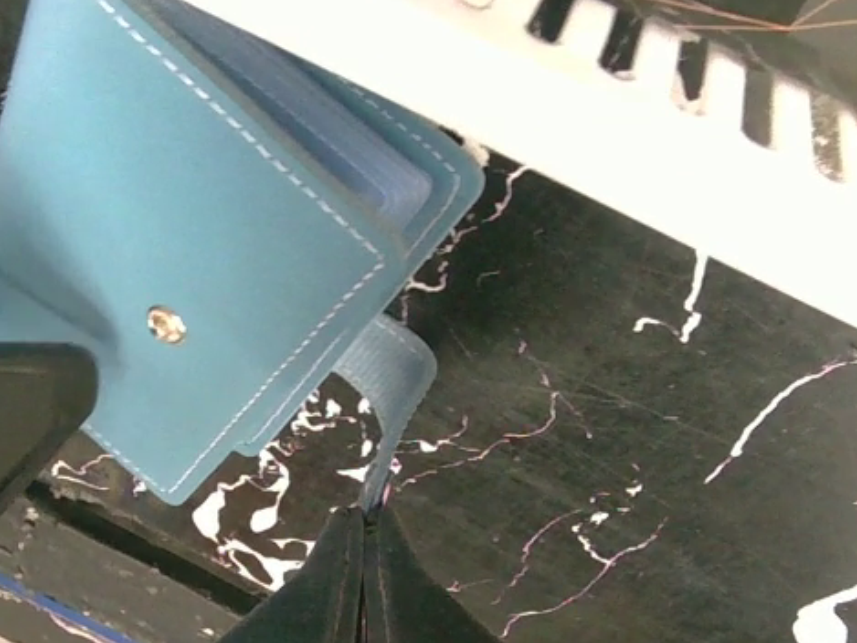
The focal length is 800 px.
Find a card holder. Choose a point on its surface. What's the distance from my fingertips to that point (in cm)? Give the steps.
Where the fingertips would meet: at (364, 519), depth ≈ 14.9 cm
Card holder: at (225, 200), depth ≈ 12.7 cm
Ahead = object depth - fingertip depth = 12.7 - 14.9 = -2.2 cm
Right of the fingertips ≈ -2.2 cm
Down from the fingertips ≈ -5.4 cm
Distance = √(ahead² + right² + down²) = √((-2.2)² + (-2.2)² + (-5.4)²) = 6.2 cm
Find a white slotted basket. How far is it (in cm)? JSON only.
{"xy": [790, 203], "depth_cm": 8.8}
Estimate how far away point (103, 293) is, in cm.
15.4
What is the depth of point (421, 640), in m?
0.08
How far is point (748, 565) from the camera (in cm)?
18.7
